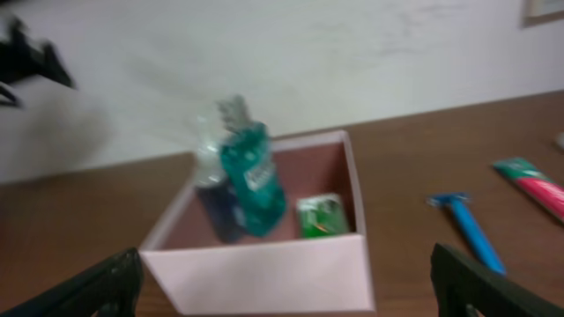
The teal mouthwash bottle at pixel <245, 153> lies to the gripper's left.
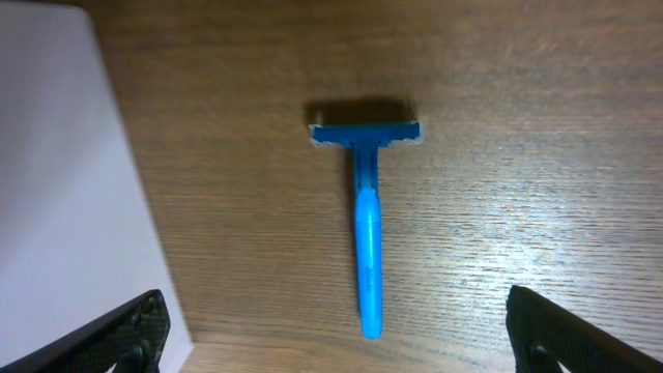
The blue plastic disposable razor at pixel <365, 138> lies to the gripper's right.
